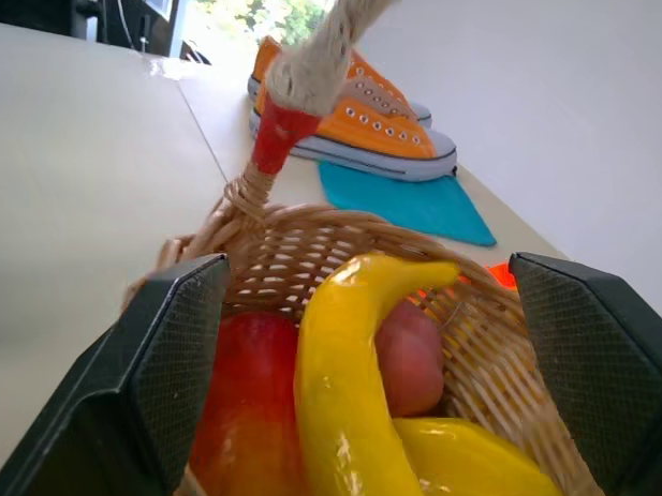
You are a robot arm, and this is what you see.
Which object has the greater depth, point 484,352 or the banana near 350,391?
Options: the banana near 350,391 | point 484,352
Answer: point 484,352
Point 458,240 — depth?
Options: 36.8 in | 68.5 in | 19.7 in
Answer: 19.7 in
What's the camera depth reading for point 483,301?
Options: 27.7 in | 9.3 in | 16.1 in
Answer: 9.3 in
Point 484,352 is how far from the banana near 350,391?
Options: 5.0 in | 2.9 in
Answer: 5.0 in
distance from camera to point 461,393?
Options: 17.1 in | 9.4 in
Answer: 9.4 in
